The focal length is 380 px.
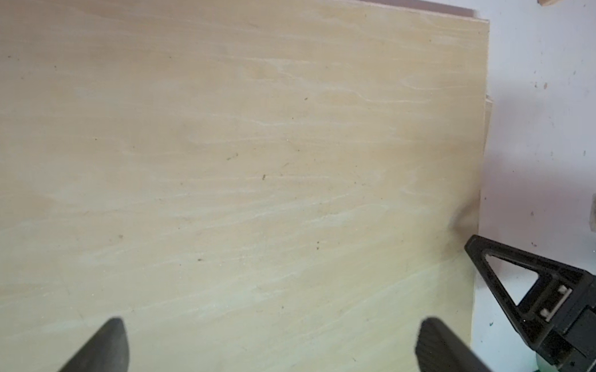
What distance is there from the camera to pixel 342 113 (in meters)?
0.276

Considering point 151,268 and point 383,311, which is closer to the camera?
point 151,268

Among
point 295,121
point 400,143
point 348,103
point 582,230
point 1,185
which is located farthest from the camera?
point 582,230

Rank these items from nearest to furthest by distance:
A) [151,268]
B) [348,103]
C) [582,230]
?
[151,268]
[348,103]
[582,230]

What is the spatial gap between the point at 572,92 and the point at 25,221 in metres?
0.559

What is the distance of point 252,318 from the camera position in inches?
10.56

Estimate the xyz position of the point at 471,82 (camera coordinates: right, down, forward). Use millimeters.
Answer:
(155, -89, 347)

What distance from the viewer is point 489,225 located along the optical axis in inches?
16.69

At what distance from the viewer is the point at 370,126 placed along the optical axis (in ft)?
0.958

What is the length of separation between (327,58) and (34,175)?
0.615 feet

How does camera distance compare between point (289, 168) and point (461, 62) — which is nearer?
point (289, 168)

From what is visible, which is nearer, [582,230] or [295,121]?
[295,121]

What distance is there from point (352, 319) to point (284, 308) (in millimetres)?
66

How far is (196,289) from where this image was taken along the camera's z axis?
24.3 centimetres

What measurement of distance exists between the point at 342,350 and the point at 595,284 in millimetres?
188

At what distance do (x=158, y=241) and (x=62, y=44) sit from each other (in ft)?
0.369

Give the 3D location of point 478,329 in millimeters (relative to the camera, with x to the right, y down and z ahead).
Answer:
(187, 136, 443)

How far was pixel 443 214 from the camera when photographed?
357 millimetres

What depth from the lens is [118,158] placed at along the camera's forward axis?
0.203m

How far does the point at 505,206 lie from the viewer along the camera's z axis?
434 millimetres

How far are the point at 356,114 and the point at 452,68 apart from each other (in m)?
0.111

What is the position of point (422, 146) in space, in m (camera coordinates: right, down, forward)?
(0.102, -0.033, 0.327)

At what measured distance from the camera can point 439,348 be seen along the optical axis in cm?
9.4
